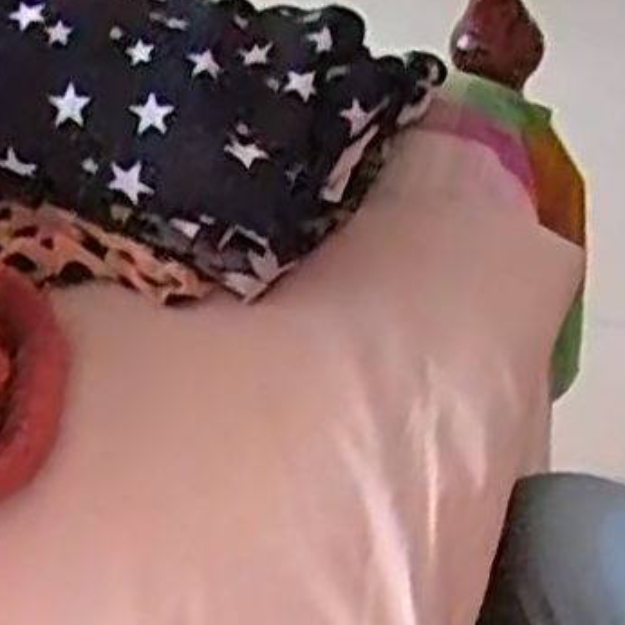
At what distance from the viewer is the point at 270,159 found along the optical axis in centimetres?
63.0

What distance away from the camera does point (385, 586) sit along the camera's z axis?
1.818 feet

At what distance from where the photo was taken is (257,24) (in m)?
0.715

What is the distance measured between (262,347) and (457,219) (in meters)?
0.152

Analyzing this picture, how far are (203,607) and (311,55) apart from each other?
0.305 metres

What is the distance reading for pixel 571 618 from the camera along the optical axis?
571mm

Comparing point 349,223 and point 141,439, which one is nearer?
point 141,439

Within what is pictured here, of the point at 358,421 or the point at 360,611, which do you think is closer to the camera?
the point at 360,611

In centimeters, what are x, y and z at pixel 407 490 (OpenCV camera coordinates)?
(4.8, 9.0, 58.9)

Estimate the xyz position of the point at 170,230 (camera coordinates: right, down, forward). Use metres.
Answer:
(-0.076, -0.044, 0.656)

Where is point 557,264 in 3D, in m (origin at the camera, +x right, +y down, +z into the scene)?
(0.147, -0.029, 0.702)

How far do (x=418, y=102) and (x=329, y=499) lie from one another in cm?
27.0

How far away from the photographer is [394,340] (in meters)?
0.661

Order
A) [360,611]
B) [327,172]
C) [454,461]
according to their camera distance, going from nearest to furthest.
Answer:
[360,611]
[454,461]
[327,172]

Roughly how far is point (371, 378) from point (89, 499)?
0.159m

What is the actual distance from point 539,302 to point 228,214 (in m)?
0.192

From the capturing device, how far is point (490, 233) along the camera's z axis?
712 millimetres

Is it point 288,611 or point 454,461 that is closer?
point 288,611

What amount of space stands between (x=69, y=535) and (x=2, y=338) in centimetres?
11.1

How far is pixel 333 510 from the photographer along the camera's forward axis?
1.922 feet

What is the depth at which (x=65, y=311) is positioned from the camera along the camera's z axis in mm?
659

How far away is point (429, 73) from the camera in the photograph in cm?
73.0

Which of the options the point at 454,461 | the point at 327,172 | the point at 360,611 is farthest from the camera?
the point at 327,172
